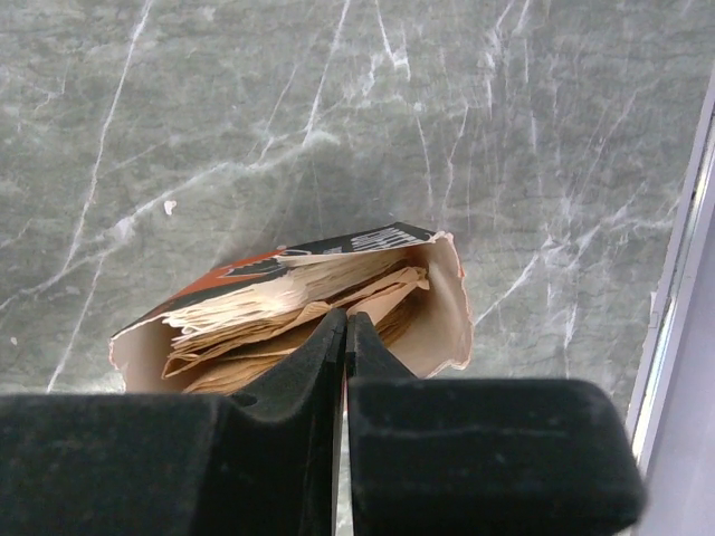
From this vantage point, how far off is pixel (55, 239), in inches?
11 inches
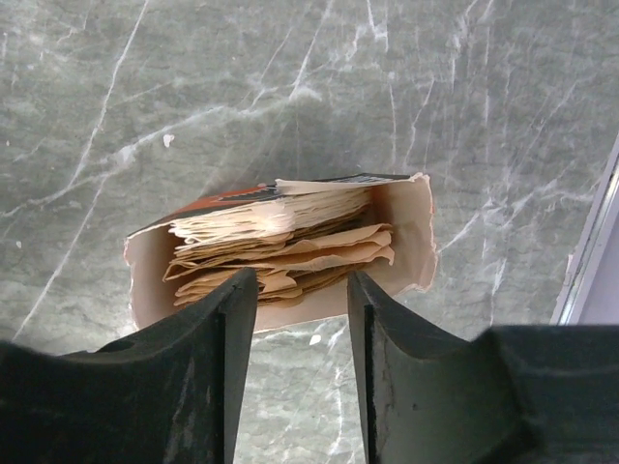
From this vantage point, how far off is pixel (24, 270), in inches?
11 inches
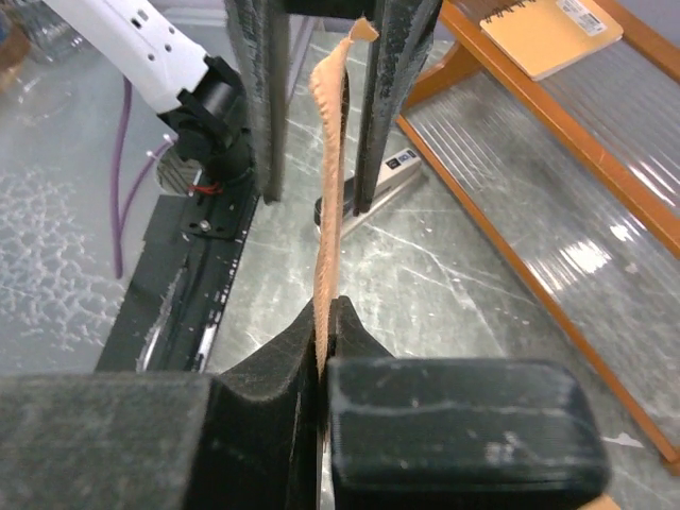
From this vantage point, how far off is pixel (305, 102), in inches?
23 inches
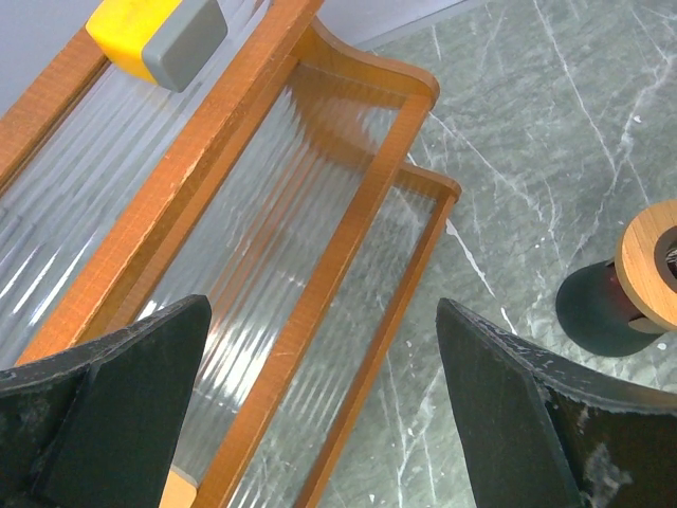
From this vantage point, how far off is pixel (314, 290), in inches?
11 inches
